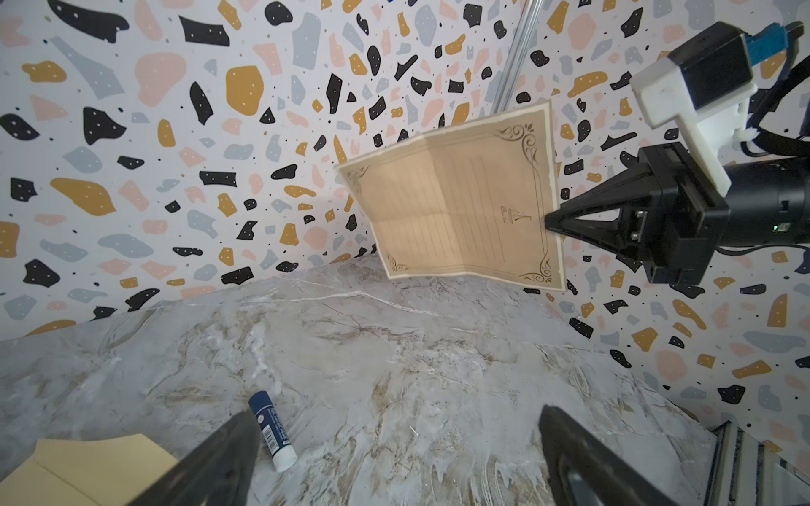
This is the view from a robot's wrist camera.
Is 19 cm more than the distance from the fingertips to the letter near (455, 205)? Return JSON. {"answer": false}
